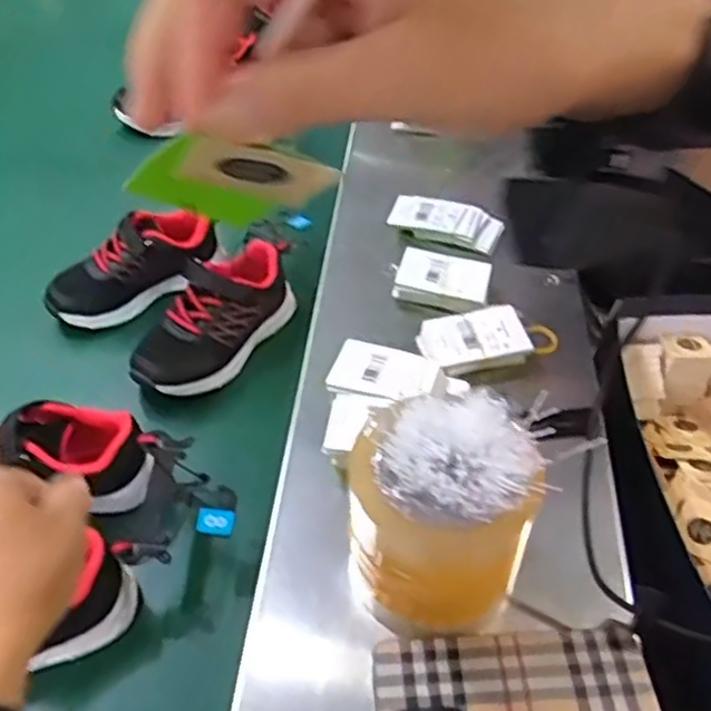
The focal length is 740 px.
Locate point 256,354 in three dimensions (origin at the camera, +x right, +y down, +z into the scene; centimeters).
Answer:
(-8.9, -0.1, 66.7)

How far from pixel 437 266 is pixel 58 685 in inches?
17.13

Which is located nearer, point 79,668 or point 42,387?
point 79,668

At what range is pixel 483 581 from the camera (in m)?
0.42

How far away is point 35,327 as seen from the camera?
65.4 cm

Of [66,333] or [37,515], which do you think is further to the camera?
[66,333]

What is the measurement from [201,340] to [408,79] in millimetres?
454

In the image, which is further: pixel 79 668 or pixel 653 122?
pixel 79 668

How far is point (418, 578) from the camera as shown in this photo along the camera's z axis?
40.7 cm

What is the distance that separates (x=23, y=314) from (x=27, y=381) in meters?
0.06

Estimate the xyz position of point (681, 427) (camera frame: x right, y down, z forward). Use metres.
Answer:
(0.319, 0.070, 0.724)

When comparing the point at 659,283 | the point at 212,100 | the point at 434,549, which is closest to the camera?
the point at 212,100

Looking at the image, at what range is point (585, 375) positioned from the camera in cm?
59.7

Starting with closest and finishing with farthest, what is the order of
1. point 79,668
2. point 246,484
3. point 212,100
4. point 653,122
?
point 212,100, point 653,122, point 79,668, point 246,484

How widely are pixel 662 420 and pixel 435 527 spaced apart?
0.43 metres

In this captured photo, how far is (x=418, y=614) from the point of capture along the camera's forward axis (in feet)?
1.44

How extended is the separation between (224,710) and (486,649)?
169 mm

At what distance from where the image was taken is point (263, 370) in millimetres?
658

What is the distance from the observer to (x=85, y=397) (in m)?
0.66

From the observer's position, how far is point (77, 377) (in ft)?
2.17

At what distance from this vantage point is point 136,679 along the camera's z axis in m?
0.47

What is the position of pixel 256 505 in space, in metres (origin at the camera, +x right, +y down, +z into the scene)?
(-0.072, 0.110, 0.541)

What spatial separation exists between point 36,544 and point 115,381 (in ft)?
1.36
